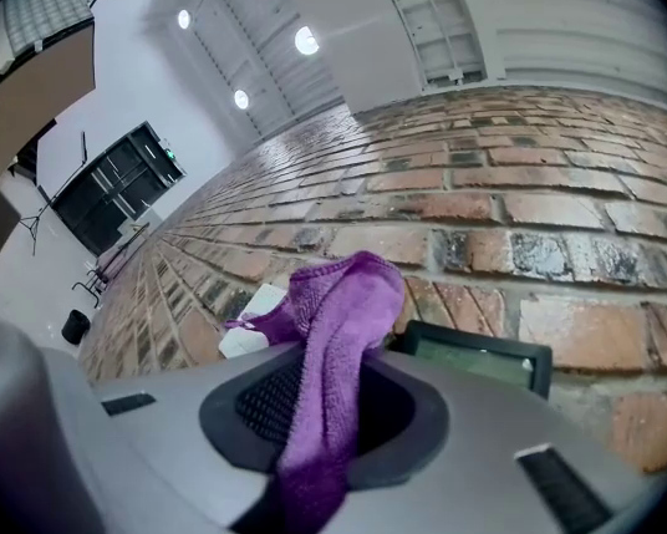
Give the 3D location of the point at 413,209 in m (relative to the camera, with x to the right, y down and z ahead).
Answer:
(0.089, -0.062, 0.193)

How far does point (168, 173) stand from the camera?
3461 millimetres

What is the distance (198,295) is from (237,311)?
13.5 cm

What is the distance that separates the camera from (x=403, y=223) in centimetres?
18.7

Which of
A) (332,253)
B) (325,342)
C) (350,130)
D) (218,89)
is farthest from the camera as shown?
(218,89)

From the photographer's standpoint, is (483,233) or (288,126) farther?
(288,126)

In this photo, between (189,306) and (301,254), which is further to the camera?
(189,306)

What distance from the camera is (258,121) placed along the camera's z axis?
416.3 centimetres

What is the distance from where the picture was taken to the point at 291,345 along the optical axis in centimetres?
9.7

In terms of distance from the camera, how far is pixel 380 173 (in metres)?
0.278

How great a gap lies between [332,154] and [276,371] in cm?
51.8

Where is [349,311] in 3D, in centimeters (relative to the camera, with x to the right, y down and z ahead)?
(0.8, 2.4, 10.0)

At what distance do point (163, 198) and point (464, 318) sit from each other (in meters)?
5.709

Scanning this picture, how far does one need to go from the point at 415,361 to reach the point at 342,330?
0.126 ft

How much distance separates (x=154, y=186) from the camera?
330.8 cm

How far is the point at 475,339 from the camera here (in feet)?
0.297

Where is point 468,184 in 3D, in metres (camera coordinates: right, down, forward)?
(0.157, -0.091, 0.179)

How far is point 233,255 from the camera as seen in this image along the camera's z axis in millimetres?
316

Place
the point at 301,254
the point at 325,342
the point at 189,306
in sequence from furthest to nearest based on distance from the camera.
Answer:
1. the point at 189,306
2. the point at 301,254
3. the point at 325,342

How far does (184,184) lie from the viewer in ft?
12.327

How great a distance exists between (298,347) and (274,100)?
5.698 meters

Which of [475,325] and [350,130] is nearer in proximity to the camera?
[475,325]

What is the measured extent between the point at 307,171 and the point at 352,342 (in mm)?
466
